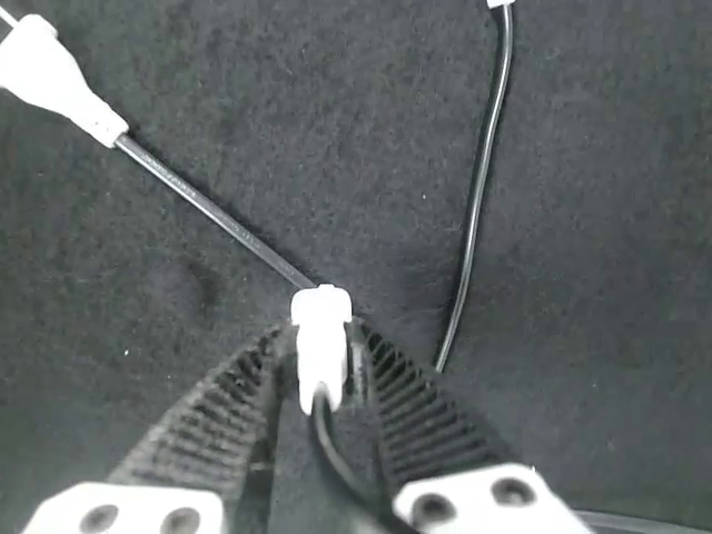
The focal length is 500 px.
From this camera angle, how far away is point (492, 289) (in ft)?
0.563

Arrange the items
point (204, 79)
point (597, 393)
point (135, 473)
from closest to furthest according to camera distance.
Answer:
1. point (135, 473)
2. point (204, 79)
3. point (597, 393)

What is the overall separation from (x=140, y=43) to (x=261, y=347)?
0.106 m

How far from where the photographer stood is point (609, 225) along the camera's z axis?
0.170 metres

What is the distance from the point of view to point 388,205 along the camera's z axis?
16.6 cm

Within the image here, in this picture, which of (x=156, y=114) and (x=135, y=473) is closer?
(x=135, y=473)

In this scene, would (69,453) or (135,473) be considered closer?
(135,473)

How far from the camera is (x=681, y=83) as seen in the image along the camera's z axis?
16.3 cm

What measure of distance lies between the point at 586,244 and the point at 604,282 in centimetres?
1.5

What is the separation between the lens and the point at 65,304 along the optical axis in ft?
0.552

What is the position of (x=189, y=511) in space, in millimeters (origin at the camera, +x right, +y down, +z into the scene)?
(-23, 37, 74)

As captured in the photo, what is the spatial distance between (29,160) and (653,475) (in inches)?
9.47

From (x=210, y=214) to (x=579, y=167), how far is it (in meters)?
0.121

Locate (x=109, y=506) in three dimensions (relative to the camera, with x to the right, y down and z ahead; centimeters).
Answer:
(-3.5, 3.6, 7.4)

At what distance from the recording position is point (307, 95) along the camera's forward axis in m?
0.160

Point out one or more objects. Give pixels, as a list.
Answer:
- small white cord fitting (319, 347)

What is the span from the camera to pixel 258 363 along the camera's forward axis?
109mm

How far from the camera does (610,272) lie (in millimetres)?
172
